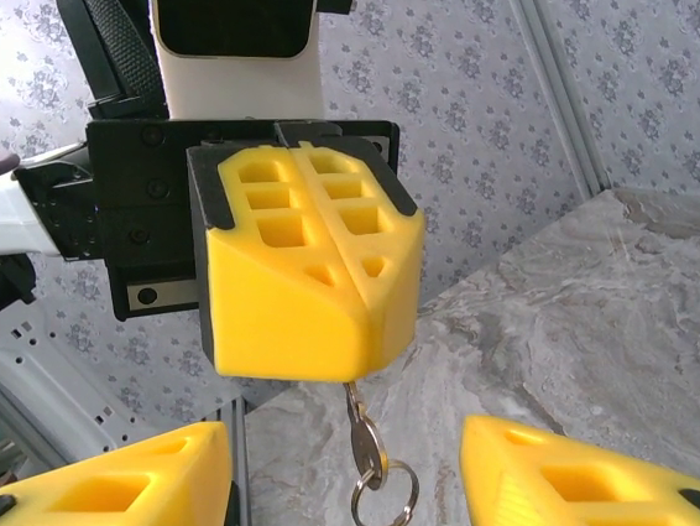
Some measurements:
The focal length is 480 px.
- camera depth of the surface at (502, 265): 76.9 centimetres
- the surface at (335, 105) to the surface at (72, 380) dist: 52.5 centimetres
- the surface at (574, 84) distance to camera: 79.7 centimetres
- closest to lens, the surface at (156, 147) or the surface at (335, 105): the surface at (156, 147)
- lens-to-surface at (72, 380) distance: 42.9 centimetres
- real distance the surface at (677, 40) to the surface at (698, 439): 48.5 centimetres
